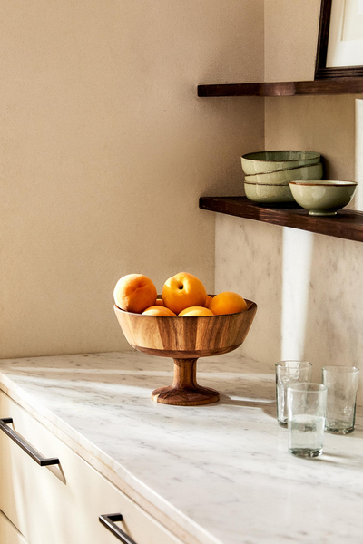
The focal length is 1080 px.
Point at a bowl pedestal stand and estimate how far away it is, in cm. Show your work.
Position in the image: (185, 387)
Edge pixels: (152, 391), (217, 391)
Apparent size = 217 - 152 = 65 px
Physical size ≈ 12.3 cm
Distance from the camera = focal length · physical size / apparent size = 1080 · 12.3 / 65 = 204.4 cm
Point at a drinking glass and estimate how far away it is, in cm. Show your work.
Position in the image: (306, 419)
Edge pixels: (305, 456), (307, 383)
Apparent size = √((307 - 305)² + (456 - 383)²) = 73 px
Physical size ≈ 12.0 cm
Distance from the camera = focal length · physical size / apparent size = 1080 · 12.0 / 73 = 177.5 cm
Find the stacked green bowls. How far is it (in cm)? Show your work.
Position in the image: (278, 173)
Edge pixels: (244, 182), (320, 162)
Apparent size = √((320 - 244)² + (182 - 162)²) = 79 px
Physical size ≈ 16.0 cm
Distance from the camera = focal length · physical size / apparent size = 1080 · 16.0 / 79 = 218.7 cm
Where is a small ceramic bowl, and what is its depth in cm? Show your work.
Position in the image: (277, 160)
Edge pixels: (242, 164), (319, 157)
Apparent size = √((319 - 242)² + (164 - 157)²) = 77 px
Physical size ≈ 15.9 cm
Distance from the camera = focal length · physical size / apparent size = 1080 · 15.9 / 77 = 223.0 cm
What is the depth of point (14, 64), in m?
2.29
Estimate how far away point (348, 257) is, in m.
2.06
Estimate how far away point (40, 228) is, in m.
2.35
